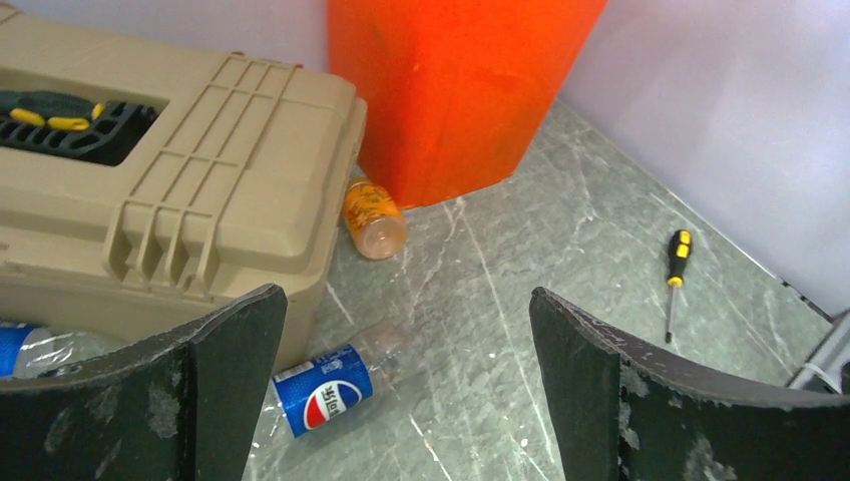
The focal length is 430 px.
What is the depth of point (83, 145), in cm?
28.8
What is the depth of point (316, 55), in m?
0.648
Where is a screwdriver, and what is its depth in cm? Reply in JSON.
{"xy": [680, 248], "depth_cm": 61.9}
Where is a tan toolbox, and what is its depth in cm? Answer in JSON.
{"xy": [142, 239], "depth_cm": 25.6}
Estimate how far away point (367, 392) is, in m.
0.389
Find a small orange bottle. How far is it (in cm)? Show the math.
Position in the image: (376, 224)
Edge pixels: (348, 229), (396, 205)
Span in the image = √((396 - 348)² + (229 - 205)²) = 54 px
Real span ≈ 6.1 cm
Distance from the camera = focal length · real span / span in the image = 430 · 6.1 / 54 = 48.6 cm
